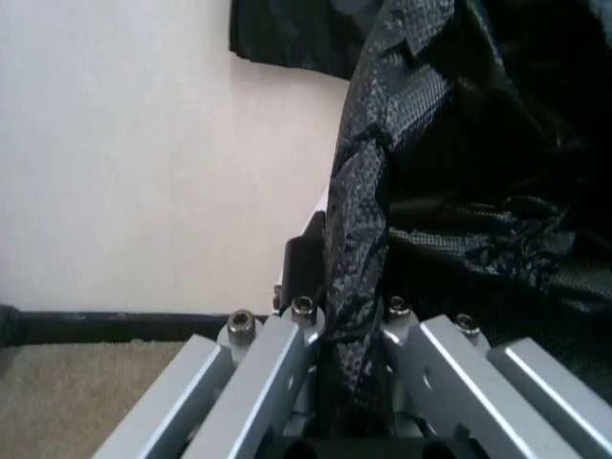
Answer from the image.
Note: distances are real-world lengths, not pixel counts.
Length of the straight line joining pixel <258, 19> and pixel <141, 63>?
14.7 centimeters
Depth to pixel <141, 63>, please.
36.5 centimeters
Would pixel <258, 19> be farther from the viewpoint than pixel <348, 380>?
Yes
